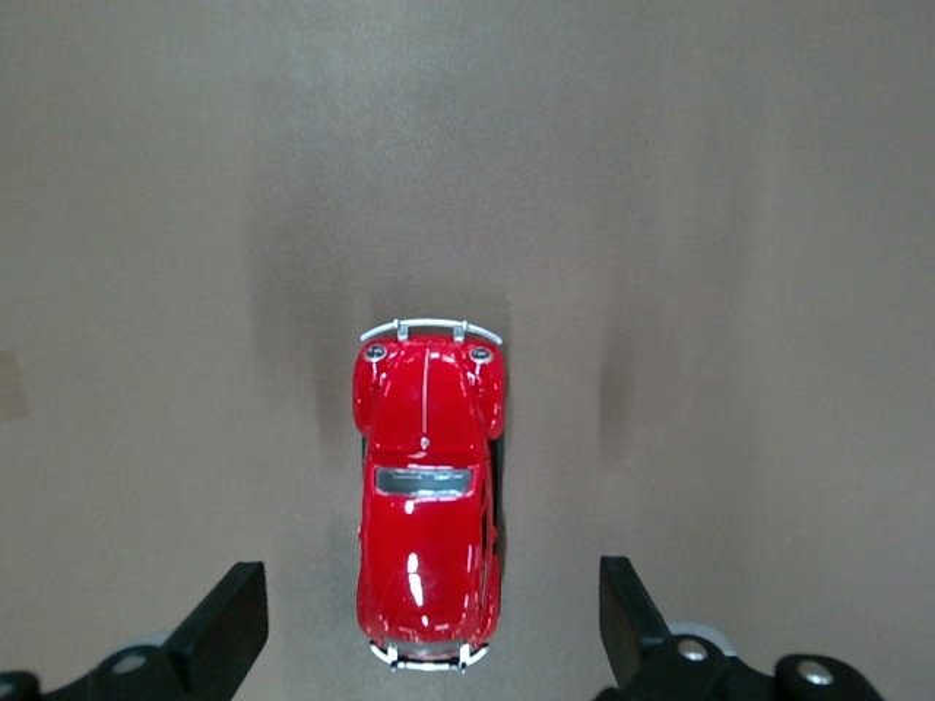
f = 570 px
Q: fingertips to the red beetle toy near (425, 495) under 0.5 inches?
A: no
